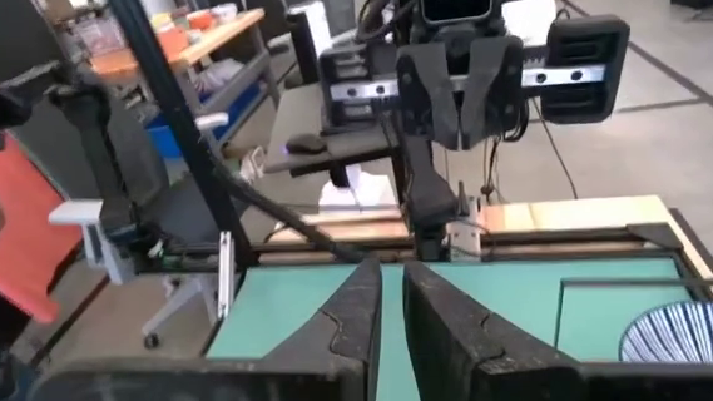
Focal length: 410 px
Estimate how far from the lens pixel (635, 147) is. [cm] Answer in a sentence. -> The depth is 269 cm.
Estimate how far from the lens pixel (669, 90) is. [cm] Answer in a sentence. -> The depth is 319 cm.
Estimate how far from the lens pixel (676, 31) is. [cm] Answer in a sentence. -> The depth is 410 cm.
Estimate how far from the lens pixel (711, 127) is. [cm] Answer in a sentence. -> The depth is 269 cm.
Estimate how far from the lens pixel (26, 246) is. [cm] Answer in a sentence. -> The depth is 225 cm.
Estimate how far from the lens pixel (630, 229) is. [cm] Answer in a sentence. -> The depth is 70 cm.
